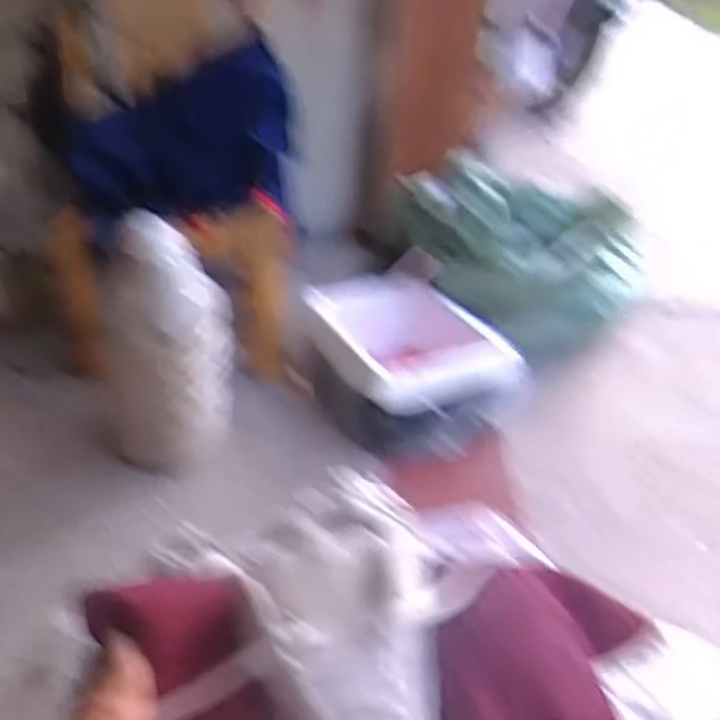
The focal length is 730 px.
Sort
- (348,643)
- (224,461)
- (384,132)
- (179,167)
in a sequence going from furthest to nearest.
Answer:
(384,132) > (179,167) > (224,461) > (348,643)

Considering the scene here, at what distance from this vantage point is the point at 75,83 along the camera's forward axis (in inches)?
58.48

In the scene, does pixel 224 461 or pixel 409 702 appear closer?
pixel 409 702

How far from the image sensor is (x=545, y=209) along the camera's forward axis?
1.72 meters

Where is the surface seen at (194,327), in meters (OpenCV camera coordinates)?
(-0.268, -0.048, 1.177)

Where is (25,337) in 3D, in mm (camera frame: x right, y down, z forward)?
(-739, -57, 1552)

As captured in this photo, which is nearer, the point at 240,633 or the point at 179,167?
the point at 240,633

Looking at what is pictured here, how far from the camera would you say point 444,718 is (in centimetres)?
42.3

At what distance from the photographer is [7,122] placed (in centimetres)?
155.8

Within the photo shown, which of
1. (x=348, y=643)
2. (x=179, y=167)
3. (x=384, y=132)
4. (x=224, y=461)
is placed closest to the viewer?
(x=348, y=643)

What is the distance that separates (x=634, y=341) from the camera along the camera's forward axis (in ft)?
5.46

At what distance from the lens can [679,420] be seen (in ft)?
5.07

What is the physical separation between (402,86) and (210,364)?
1.04 metres

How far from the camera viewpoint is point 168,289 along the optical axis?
1.14 meters

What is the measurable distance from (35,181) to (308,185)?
617 millimetres

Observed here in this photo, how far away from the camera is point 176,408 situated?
119.4 cm

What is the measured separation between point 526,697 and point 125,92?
148.0 cm

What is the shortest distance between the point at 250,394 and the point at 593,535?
671 millimetres

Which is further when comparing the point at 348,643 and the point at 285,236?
the point at 285,236

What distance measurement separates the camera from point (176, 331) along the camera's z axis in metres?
1.15

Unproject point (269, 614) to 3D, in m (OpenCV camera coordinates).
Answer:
(-0.050, 0.143, 0.394)

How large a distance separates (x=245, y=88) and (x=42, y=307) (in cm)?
57.7

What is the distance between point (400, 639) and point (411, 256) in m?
1.14
